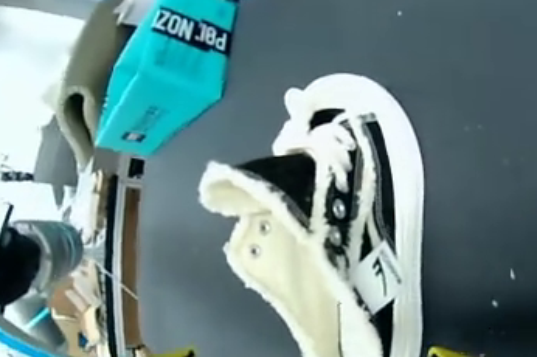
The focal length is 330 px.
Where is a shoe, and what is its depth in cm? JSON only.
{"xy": [342, 253], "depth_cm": 18.2}
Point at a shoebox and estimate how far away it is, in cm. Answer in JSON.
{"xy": [171, 65], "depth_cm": 41.1}
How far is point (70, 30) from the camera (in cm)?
246.6
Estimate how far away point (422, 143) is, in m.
0.239
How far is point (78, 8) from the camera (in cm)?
234.4
